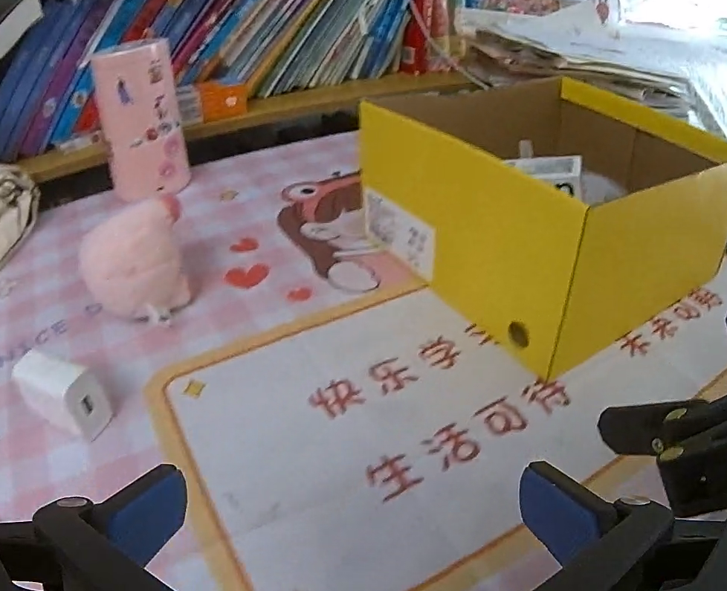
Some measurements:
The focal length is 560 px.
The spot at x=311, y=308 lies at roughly 39.3 centimeters from the camera.
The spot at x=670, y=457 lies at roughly 12.9 centimeters from the camera.
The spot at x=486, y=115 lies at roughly 47.5 centimeters from the camera.
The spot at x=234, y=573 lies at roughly 22.8 centimeters from the camera.
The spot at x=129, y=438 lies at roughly 29.4 centimeters from the camera.
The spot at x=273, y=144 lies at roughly 71.0 centimeters from the camera.
